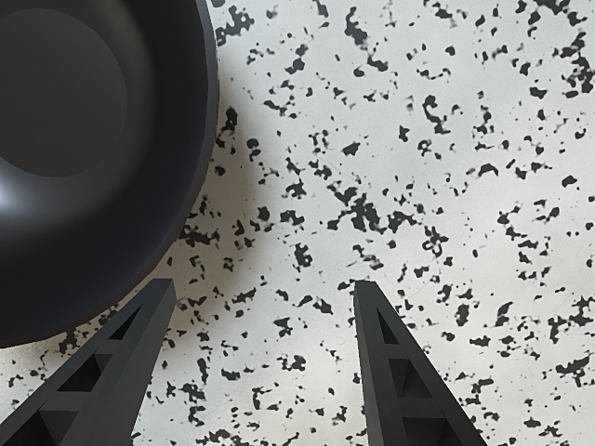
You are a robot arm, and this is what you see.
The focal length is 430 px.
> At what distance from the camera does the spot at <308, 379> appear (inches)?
8.8 in.
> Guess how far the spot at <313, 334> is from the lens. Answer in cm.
22.0 cm.
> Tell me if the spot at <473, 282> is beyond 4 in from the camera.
Yes.
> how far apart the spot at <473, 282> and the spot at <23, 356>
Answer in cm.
23.7 cm.
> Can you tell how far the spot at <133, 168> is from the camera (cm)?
19.7 cm.
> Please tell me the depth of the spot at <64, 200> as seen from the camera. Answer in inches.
7.9 in.
